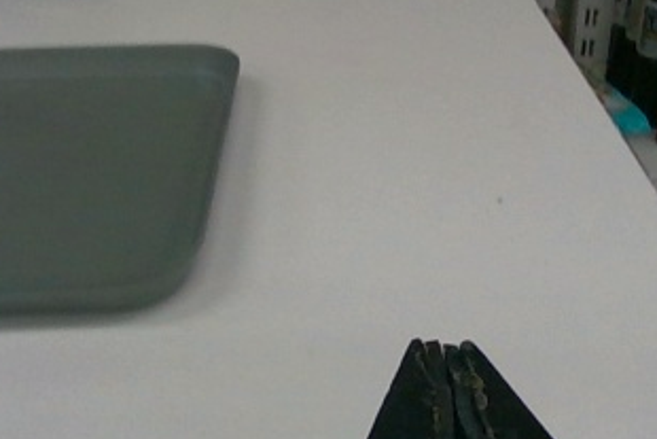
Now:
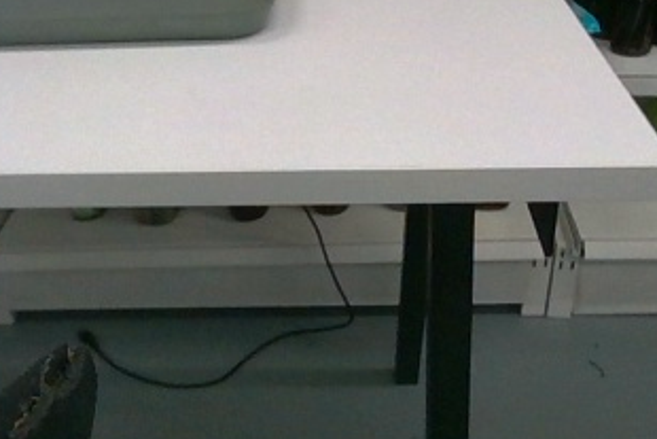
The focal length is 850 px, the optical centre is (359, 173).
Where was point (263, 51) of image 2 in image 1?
[180, 341]
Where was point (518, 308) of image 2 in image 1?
out of view
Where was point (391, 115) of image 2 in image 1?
out of view
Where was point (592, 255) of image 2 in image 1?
hidden
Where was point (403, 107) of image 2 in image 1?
out of view
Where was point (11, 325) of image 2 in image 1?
out of view
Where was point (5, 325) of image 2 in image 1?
out of view
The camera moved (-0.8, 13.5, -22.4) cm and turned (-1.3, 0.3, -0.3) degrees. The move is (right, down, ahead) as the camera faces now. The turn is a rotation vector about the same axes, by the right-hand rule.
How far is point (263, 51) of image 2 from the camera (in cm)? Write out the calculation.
Same point in image 1: (180, 341)
Lens distortion: small
With the camera's turn undone = (180, 341) rotated by (1.3, -0.3, 0.3) degrees = (175, 320)
Disparity in y = 320 - 51 = 269 px
Pixels from centre = 320 - 173 = 147 px
Depth = (focal length × move down - pixels from centre × move ahead) / disparity = (850 × 13.5 - 147 × (-22.4)) / 269 = (11475 - (-3292.8)) / 269 = 14767.8 / 269 = 54.9 cm
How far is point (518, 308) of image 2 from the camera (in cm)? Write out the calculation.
Same point in image 1: out of view, so can't triangulate
Depth ≈ 148.2 cm
